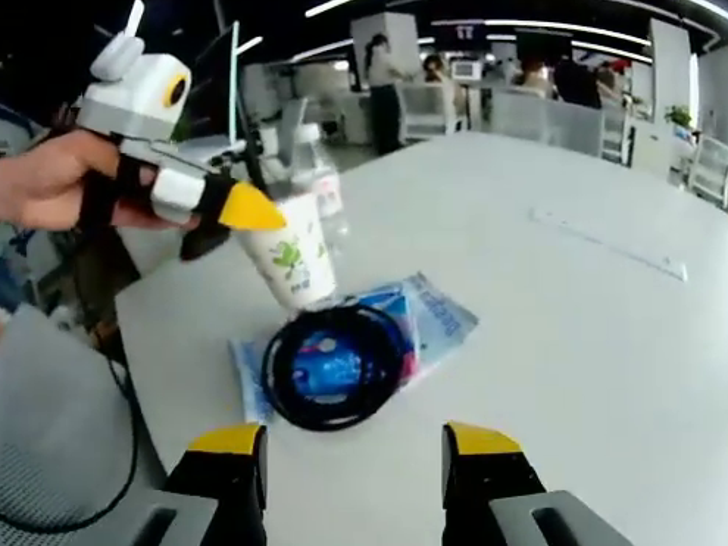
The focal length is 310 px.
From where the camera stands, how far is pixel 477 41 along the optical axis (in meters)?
2.513

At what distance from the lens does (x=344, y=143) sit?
4096 mm

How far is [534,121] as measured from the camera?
887 millimetres

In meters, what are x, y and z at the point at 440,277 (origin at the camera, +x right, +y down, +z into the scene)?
(0.089, 0.005, 0.355)

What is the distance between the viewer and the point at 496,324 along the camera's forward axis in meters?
0.285

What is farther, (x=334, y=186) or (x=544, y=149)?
(x=544, y=149)

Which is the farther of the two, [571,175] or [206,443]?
[571,175]

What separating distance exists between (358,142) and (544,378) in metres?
4.152

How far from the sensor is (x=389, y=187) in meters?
0.613

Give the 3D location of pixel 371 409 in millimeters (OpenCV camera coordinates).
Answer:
(6, 99, 212)

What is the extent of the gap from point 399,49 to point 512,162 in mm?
3332

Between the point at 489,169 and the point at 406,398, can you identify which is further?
the point at 489,169

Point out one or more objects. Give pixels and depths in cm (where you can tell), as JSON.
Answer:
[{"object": "white table", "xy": [624, 340]}, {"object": "blue packet", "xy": [433, 314], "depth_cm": 28.4}, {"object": "paper cup", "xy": [293, 255], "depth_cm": 23.5}, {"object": "black cable coil", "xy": [333, 365]}]

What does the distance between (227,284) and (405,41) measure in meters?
3.803

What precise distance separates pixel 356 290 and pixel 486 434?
10.77 inches

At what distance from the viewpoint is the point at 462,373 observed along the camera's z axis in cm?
24.6

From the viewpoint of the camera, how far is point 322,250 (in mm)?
255

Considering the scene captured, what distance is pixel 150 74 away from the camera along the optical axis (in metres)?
0.135
